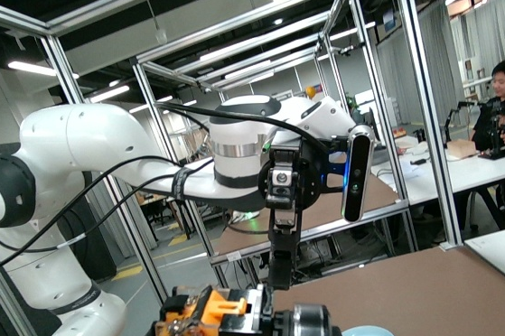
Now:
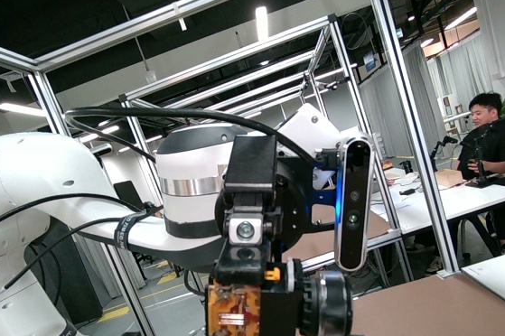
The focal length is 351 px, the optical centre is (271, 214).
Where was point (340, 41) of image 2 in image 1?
[356, 2]
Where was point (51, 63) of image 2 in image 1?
[64, 27]
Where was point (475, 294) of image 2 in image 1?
[475, 267]
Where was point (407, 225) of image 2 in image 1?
[415, 196]
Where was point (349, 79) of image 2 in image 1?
[364, 44]
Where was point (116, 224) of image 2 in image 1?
moved
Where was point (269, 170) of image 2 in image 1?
moved
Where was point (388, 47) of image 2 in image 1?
[404, 14]
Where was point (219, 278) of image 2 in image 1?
moved
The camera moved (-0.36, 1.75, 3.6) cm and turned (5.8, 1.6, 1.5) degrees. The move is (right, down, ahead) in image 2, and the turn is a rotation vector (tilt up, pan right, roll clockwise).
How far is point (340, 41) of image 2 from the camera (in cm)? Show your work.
In image 1: (356, 2)
Lens distortion: small
Corrected for the turn = (356, 2) rotated by (-5.8, -1.6, -1.5) degrees = (337, 47)
Disparity in y = 47 − 41 = 6 px, too small to triangulate
Estimated depth ≈ 180.7 cm
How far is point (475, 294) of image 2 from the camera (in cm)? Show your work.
In image 1: (475, 267)
Lens distortion: small
Corrected for the turn = (475, 267) rotated by (-5.8, -1.6, -1.5) degrees = (468, 298)
Disparity in x = 468 − 475 = -7 px, too small to triangulate
Estimated depth ≈ 108.6 cm
